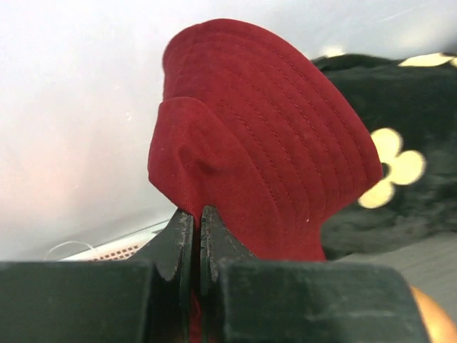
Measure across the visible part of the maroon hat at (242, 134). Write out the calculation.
Real span: about 12.1 cm
Edge pixels: (165, 80), (344, 206)
Span in the image = sqrt((344 - 165)^2 + (206 - 80)^2) = 219 px
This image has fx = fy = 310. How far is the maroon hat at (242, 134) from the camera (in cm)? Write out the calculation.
Distance = focal length * real span / span in the image = 310 * 12.1 / 219 = 17.1 cm
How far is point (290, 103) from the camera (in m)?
0.157
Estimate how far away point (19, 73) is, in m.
0.357
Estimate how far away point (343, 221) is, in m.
0.481
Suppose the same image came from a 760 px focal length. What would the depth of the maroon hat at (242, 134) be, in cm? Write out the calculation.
Distance = focal length * real span / span in the image = 760 * 12.1 / 219 = 42.0 cm
